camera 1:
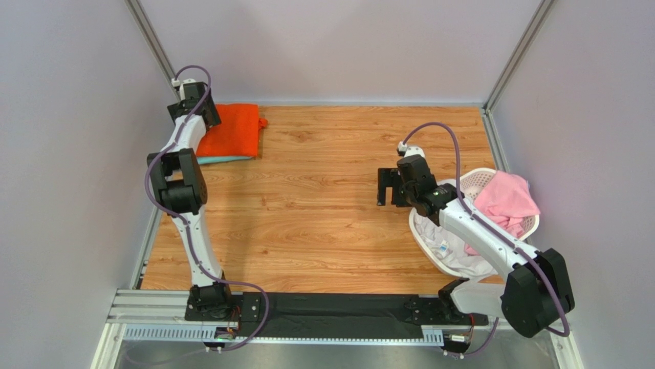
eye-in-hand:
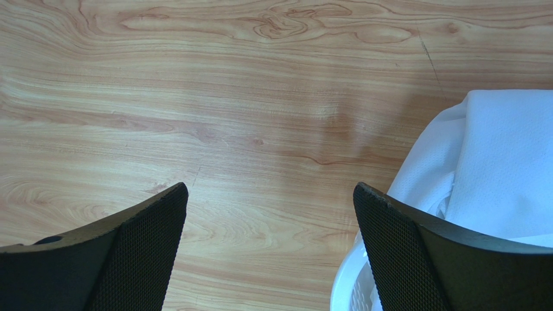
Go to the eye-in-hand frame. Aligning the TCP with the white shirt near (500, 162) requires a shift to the right.
